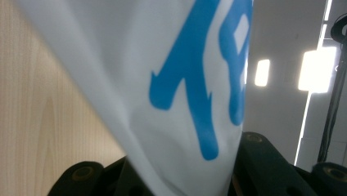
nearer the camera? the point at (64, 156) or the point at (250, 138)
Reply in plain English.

The point at (250, 138) is closest.

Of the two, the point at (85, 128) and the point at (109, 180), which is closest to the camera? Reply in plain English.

The point at (109, 180), I think.

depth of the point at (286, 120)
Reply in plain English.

Its depth is about 154.2 centimeters.

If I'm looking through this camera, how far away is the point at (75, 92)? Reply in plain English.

Somewhere near 22.0 centimeters.

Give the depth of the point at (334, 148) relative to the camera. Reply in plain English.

Estimated at 159.6 centimeters.

